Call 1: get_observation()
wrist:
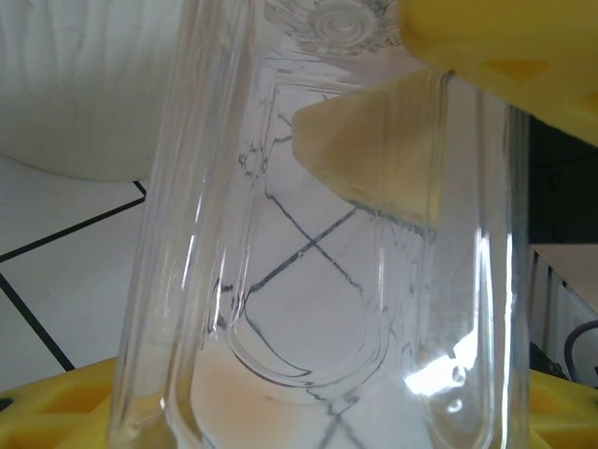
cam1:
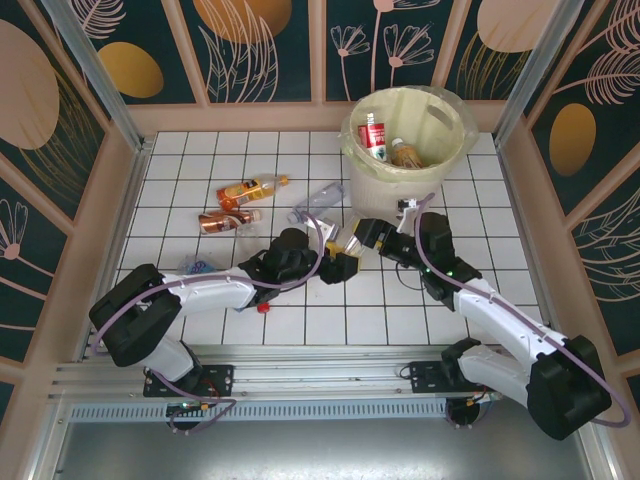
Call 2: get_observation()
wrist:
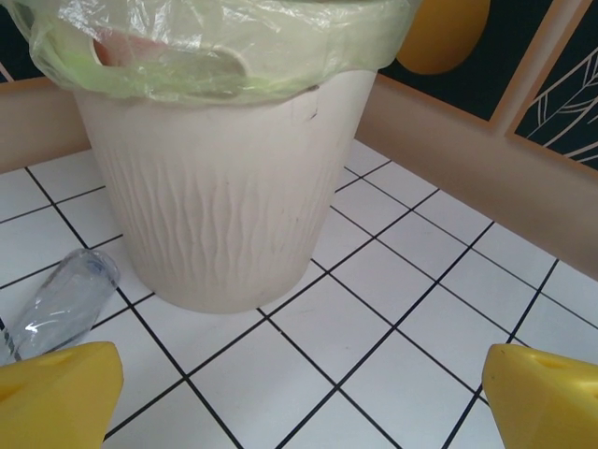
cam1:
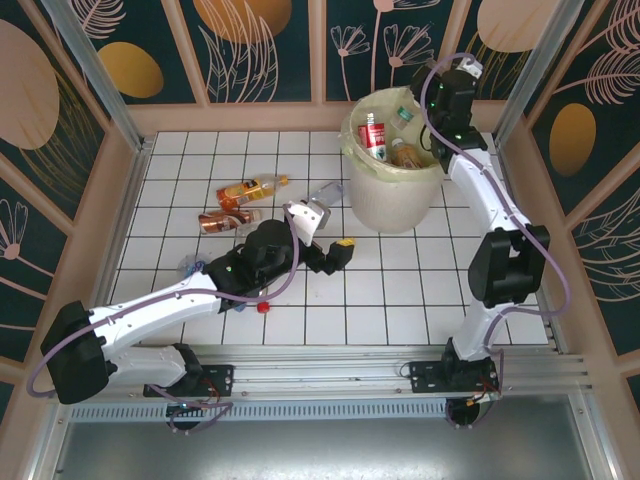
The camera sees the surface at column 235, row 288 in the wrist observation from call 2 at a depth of 36 centimetres.
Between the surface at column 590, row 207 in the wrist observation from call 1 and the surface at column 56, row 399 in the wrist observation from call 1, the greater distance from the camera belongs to the surface at column 590, row 207 in the wrist observation from call 1.
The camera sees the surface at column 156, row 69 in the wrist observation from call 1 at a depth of 18 centimetres.
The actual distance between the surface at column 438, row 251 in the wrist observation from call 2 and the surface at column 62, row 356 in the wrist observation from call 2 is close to 50 centimetres.
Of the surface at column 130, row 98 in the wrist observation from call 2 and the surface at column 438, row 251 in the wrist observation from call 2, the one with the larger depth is the surface at column 438, row 251 in the wrist observation from call 2.
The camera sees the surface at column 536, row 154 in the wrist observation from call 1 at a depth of 12 centimetres.
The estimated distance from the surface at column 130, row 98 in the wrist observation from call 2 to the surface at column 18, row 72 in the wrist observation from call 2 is 38 centimetres.
